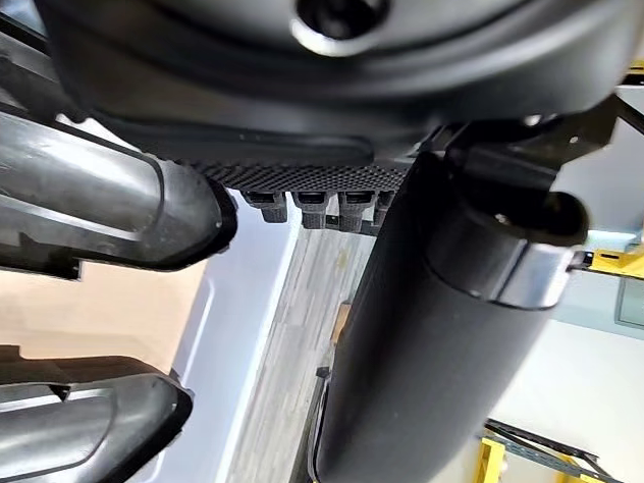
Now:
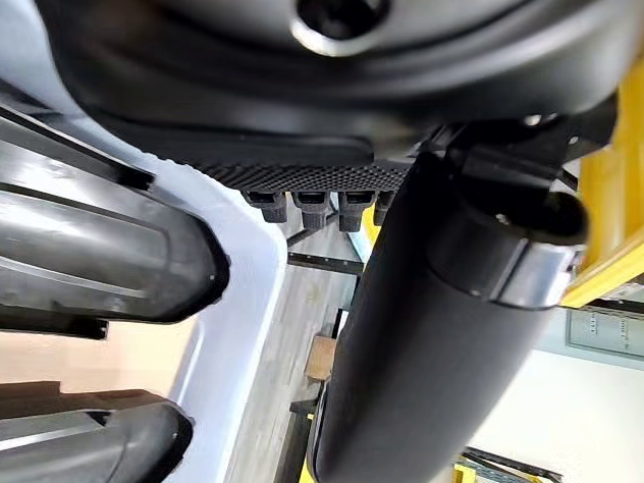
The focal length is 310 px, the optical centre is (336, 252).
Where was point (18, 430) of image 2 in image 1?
out of view
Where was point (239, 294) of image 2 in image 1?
[250, 246]
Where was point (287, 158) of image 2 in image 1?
on the gripper
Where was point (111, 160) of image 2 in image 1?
hidden
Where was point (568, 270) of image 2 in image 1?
on the gripper
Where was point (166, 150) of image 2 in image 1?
on the gripper
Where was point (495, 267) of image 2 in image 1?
on the gripper
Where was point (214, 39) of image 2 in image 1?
on the gripper
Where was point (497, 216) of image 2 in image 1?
on the gripper
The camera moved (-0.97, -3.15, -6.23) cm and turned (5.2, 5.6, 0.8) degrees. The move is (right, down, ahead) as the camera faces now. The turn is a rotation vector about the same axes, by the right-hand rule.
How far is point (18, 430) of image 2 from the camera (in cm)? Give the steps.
Same point in image 1: out of view, so can't triangulate
Depth by eye ~ 22.6 cm
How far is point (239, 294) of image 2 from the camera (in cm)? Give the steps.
Same point in image 1: (250, 246)
Lens distortion: small
With the camera's turn undone = (250, 246) rotated by (-5.2, -5.6, -0.8) degrees = (216, 276)
Parallax in x = 216 - 239 = -23 px
Pixels from centre = 216 - 336 = -120 px
Depth = (focal length * move right - pixels from centre * move ahead) / parallax = (310 * (-0.97) - (-120) * (-6.23)) / (-23) = (-300.7 - 747.6) / (-23) = -1048.3 / (-23) = 45.6 cm
